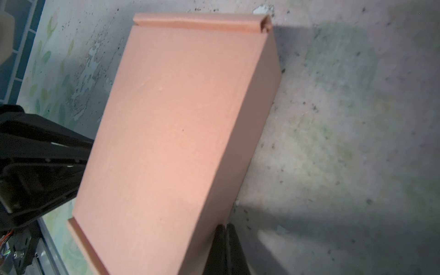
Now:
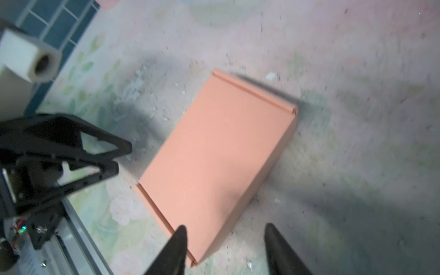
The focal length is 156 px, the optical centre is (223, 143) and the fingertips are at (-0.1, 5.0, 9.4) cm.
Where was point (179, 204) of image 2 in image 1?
[116, 248]
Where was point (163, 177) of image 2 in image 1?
[97, 205]
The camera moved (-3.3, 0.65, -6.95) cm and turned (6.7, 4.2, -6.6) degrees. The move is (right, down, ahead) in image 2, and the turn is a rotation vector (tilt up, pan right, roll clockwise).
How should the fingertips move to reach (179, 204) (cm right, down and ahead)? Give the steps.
In image 1: (116, 248)
Lens distortion: small
Without the rotation = (116, 248) rotated by (-6.7, -4.2, 6.6) degrees = (73, 268)
Disparity in x = 73 - 179 = -106 px
Pixels from centre = 73 - 223 = -150 px
Depth = (focal length * move right - pixels from centre * move ahead) / disparity = (156 * (-3.3) - (-150) * (-6.95)) / (-106) = (-514.8 - 1042.5) / (-106) = -1557.3 / (-106) = 14.7 cm
Right of the camera: about -4.2 cm
Down from the camera: about 5.4 cm
Offset = (right, down, depth) - fingertips = (-4.2, 5.4, 14.7) - (-0.1, 5.0, 9.4) = (-4.1, 0.4, 5.3) cm
Between the fingers? no
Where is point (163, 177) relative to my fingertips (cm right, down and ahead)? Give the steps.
In image 1: (97, 205)
Lens distortion: small
Without the rotation = (97, 205) rotated by (-6.7, -4.2, 6.6) degrees = (61, 215)
Disparity in x = 61 - 163 = -102 px
Pixels from centre = 61 - 223 = -162 px
Depth = (focal length * move right - pixels from centre * move ahead) / disparity = (156 * (-3.3) - (-162) * (-6.95)) / (-102) = (-514.8 - 1125.9) / (-102) = -1640.7 / (-102) = 16.1 cm
Right of the camera: about -6.3 cm
Down from the camera: about 3.3 cm
Offset = (right, down, depth) - fingertips = (-6.3, 3.3, 16.1) - (-0.1, 5.0, 9.4) = (-6.2, -1.7, 6.7) cm
Between the fingers? no
